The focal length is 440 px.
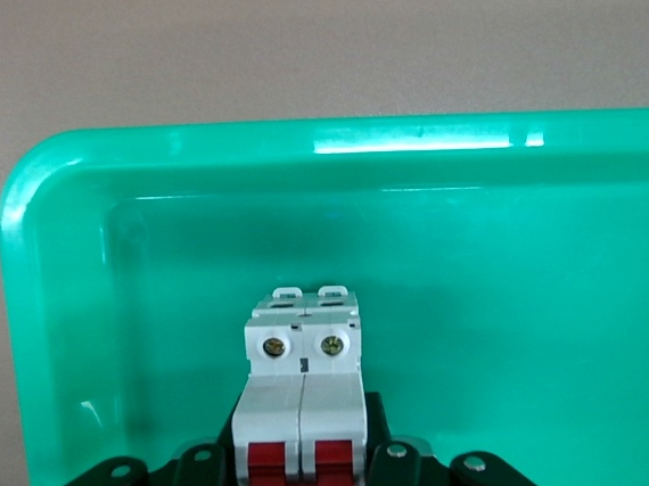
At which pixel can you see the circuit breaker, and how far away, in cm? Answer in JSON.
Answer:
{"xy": [301, 379], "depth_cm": 13.5}

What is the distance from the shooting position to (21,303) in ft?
0.533

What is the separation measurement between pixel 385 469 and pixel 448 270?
0.095 m

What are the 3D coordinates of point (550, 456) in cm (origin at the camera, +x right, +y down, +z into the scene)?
(10.0, 9.5, 18.7)

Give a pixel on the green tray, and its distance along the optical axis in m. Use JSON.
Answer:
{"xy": [518, 322], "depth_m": 0.182}

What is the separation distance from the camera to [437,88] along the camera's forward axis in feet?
0.578

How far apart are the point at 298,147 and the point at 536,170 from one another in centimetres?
8.9

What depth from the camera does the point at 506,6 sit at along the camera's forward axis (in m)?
0.172

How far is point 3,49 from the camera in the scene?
7.23 inches

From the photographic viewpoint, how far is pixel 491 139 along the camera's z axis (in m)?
0.149

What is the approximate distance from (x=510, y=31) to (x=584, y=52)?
31 millimetres

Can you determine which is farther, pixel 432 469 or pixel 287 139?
pixel 287 139

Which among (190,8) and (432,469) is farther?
(190,8)

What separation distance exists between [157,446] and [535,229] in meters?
0.189

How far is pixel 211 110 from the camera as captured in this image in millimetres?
182

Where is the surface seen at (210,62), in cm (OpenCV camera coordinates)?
(-4.6, -7.3, 18.0)

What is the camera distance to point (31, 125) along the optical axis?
18.6 centimetres

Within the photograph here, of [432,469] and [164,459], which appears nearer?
[432,469]

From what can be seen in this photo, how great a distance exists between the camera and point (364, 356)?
0.614 feet
